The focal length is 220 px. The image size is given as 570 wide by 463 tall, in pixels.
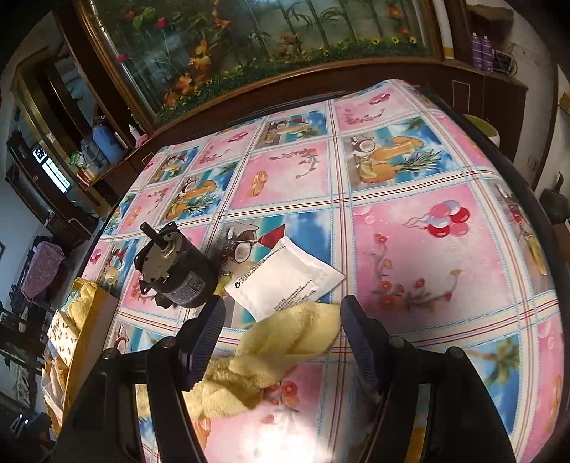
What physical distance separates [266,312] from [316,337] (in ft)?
0.150

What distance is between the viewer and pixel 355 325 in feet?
0.284

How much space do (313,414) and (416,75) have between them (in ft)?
4.224

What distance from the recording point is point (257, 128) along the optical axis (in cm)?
41.6

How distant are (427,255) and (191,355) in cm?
17.1

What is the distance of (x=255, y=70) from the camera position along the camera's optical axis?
90.3 cm

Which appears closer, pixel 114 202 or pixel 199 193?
pixel 199 193

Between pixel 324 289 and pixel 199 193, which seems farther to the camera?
pixel 199 193

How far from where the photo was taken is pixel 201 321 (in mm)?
90

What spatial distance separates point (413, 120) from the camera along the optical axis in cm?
23.4

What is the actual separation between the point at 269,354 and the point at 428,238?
0.151 meters

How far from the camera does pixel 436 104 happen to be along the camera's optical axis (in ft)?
0.783

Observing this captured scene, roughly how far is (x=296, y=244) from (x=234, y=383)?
0.132 m

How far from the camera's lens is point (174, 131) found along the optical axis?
3.757ft

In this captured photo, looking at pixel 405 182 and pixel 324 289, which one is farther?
pixel 405 182

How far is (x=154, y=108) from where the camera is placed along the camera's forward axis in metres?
1.081

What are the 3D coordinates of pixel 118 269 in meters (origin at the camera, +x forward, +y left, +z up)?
(0.295, 0.280, -0.048)

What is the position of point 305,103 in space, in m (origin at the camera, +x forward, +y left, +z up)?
(0.432, -0.053, 0.316)

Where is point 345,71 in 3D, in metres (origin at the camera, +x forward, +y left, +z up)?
(0.790, -0.300, 0.817)

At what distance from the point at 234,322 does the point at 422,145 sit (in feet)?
0.919

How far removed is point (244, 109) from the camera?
102.5cm

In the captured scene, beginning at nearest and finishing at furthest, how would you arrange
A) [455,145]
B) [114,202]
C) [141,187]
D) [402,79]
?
[455,145] → [141,187] → [402,79] → [114,202]

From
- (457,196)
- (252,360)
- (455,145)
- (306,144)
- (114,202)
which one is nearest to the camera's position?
(252,360)
